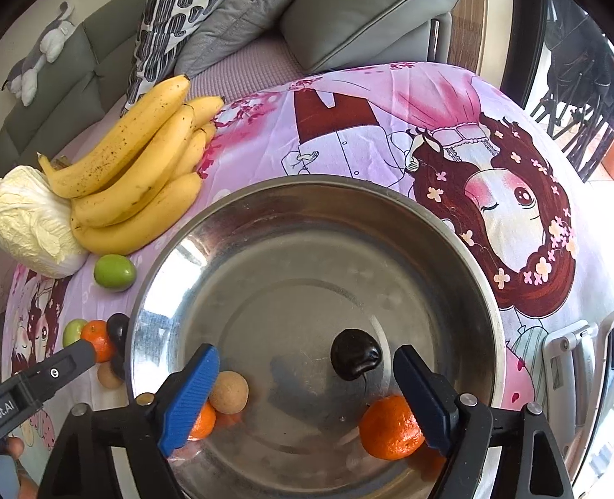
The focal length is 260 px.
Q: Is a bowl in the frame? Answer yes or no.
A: yes
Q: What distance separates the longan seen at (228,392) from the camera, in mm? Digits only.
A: 129
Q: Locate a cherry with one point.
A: (356,353)
